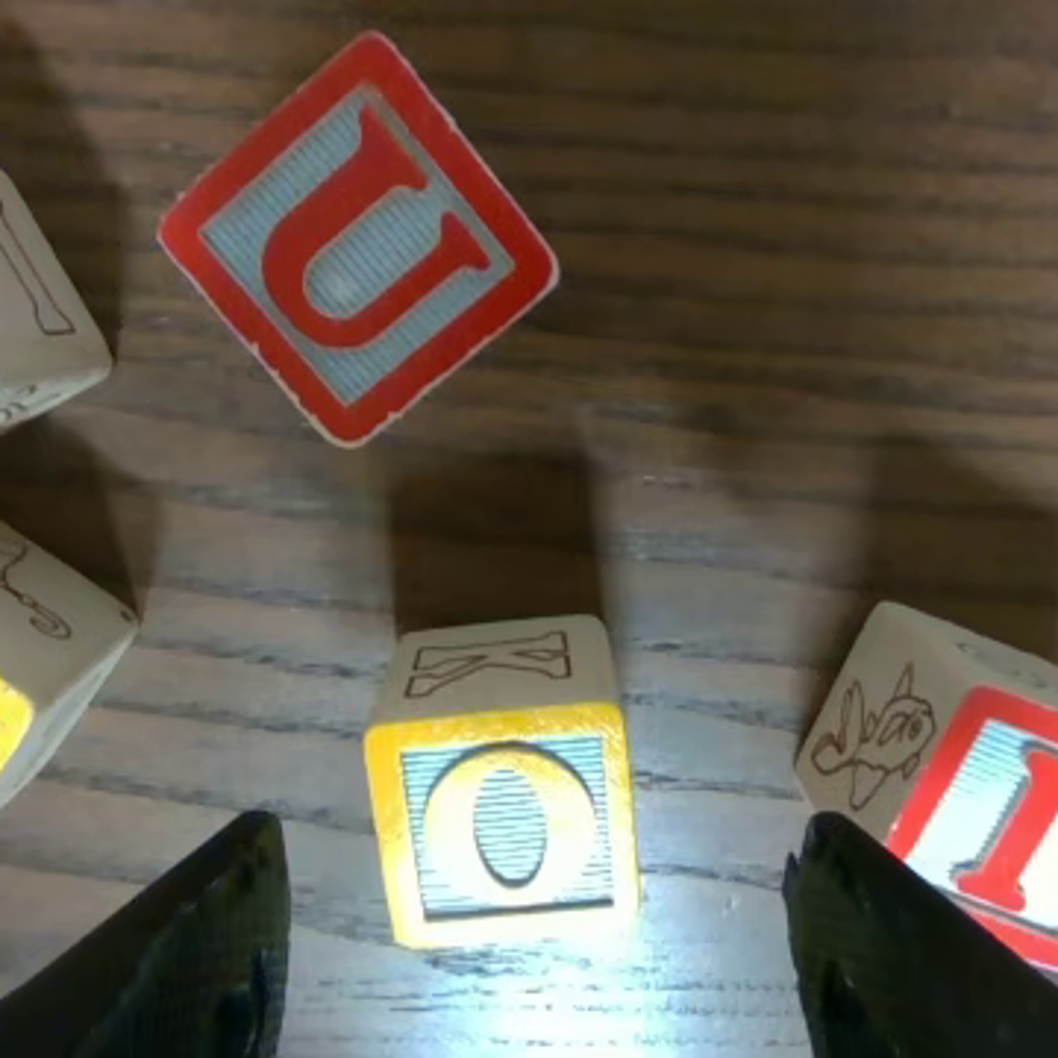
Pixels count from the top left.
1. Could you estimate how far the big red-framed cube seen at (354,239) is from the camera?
It's about 0.095m away.
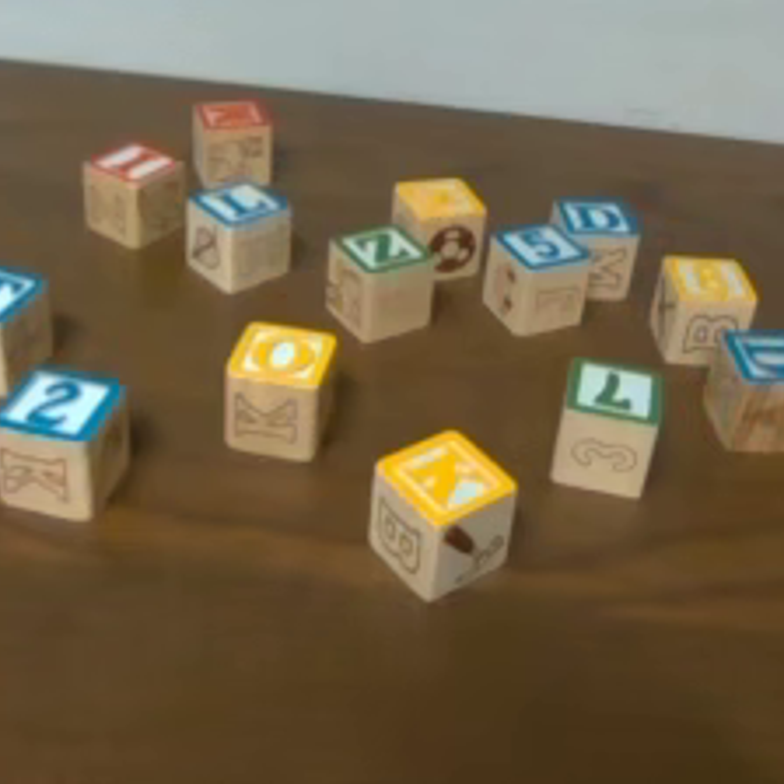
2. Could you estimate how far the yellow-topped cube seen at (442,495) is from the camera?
It's about 0.310m away.
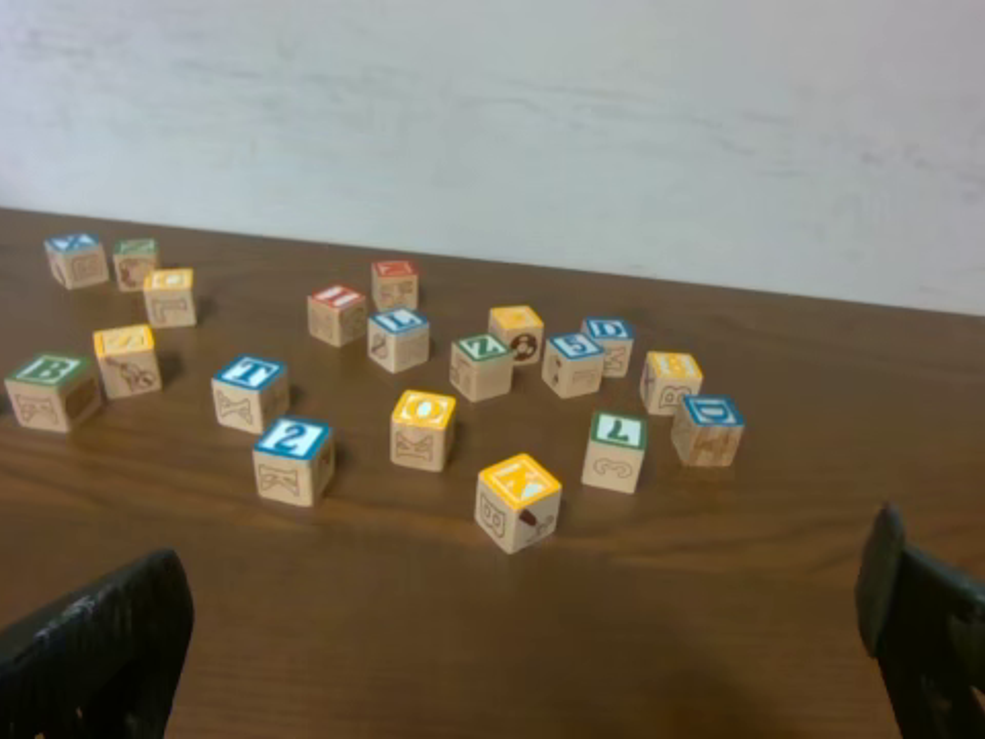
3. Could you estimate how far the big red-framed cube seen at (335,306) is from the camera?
It's about 0.447m away.
